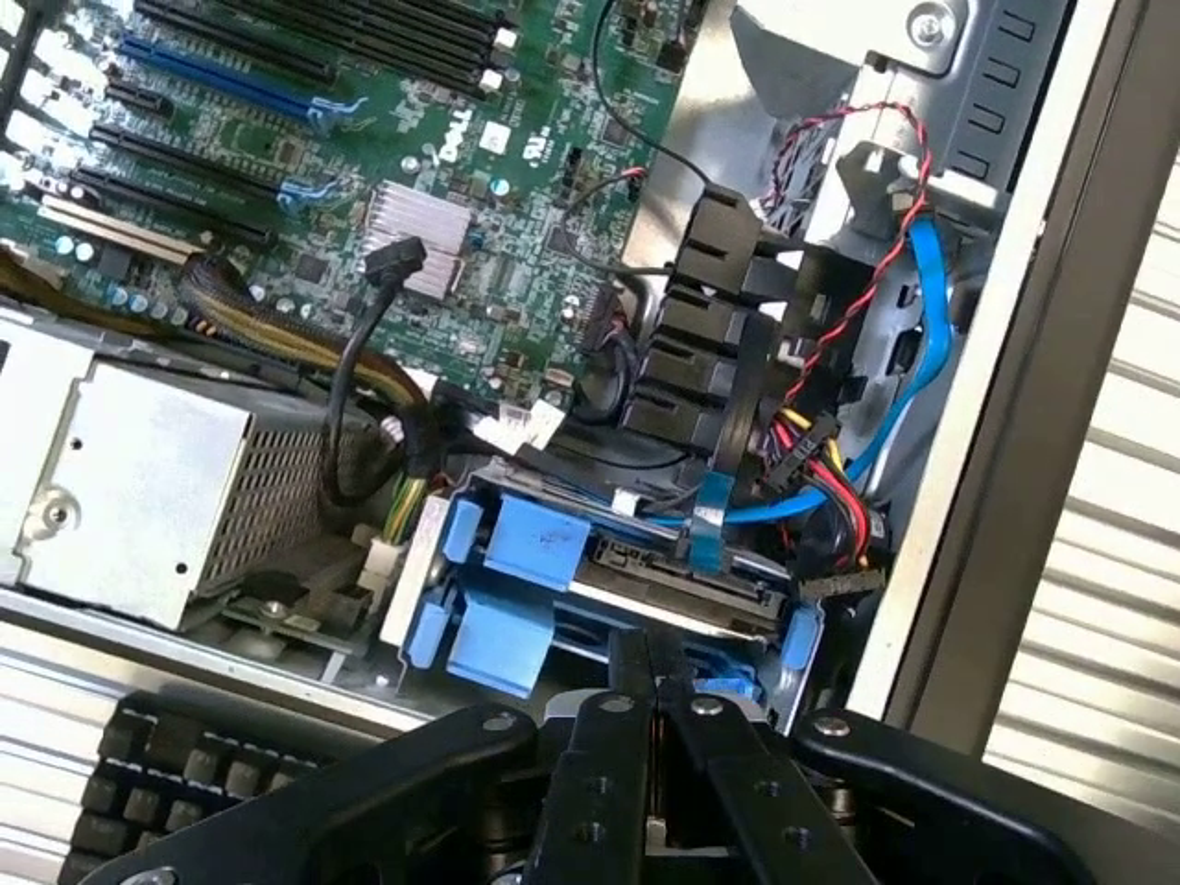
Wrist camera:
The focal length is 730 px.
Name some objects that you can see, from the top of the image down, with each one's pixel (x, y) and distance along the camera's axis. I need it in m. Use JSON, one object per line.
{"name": "green motherboard", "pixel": [515, 155], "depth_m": 0.349}
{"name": "silver heatsink", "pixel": [395, 211], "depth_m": 0.335}
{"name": "blue cable", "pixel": [924, 240], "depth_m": 0.227}
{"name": "black cable connector", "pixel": [397, 260], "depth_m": 0.285}
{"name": "black cable connector", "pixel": [825, 426], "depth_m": 0.179}
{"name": "silver heatsink", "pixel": [139, 480], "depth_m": 0.194}
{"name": "black keyboard", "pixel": [161, 771], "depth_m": 0.332}

